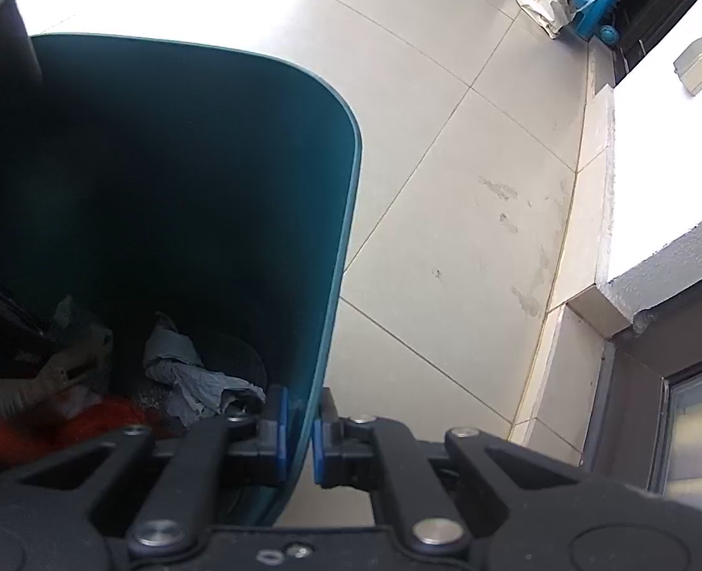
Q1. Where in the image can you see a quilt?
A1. I don't see a quilt.

Q2. In the actual world, pixel (407, 557) is how far from pixel (616, 423)?
A2. The distance of pixel (407, 557) from pixel (616, 423) is about 51.1 centimetres.

Q3. Is pixel (396, 453) less than 20 centimetres from the camera?
A3. yes

